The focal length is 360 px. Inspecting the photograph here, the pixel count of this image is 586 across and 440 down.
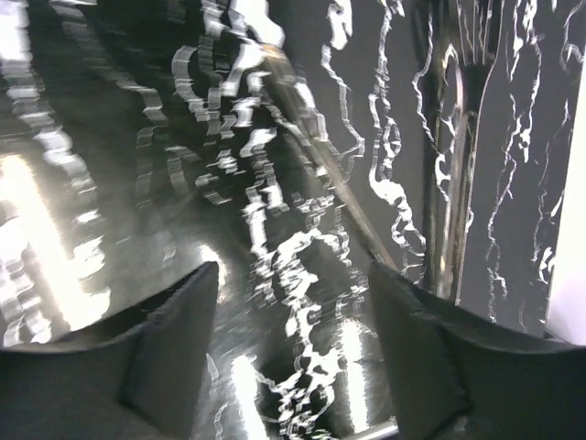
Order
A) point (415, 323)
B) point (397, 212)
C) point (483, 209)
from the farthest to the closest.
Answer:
point (483, 209) > point (397, 212) > point (415, 323)

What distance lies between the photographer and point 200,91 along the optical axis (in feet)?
0.683

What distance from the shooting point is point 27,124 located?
188mm

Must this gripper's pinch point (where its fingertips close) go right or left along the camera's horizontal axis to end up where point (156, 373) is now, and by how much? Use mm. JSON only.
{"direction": "left", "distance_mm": 31}

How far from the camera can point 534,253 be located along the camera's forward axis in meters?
0.334

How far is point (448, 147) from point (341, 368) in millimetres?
201

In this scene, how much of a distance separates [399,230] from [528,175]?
5.02 inches

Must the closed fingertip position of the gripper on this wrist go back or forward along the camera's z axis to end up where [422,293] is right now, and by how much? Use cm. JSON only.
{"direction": "back", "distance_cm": 4.3}

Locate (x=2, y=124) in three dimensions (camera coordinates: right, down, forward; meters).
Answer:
(-0.154, -0.052, 0.185)

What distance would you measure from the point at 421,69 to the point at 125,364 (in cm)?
25.0

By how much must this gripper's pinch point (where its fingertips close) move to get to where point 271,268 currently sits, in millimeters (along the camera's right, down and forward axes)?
(-16, 12, 108)

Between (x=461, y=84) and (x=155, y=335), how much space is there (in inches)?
10.36

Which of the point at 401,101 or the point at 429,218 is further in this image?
the point at 429,218

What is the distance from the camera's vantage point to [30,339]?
0.223 m

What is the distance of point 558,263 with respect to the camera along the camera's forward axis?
0.348 metres

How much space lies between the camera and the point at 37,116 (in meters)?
0.189

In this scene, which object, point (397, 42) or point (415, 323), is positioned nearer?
point (415, 323)

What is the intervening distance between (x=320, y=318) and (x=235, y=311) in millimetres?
69

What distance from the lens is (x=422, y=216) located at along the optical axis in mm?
282

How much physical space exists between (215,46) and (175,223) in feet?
0.355

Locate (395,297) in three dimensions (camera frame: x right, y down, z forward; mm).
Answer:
(30, 22, 108)

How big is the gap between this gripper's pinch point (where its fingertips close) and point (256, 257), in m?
0.105

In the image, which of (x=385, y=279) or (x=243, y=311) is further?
(x=243, y=311)

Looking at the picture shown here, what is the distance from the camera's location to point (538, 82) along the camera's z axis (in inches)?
10.85

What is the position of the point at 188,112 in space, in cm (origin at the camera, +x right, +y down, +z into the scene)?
(-6.4, -6.5, 21.0)

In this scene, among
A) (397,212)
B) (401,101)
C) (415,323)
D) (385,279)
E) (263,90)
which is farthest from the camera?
(397,212)

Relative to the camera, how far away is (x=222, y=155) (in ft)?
0.732
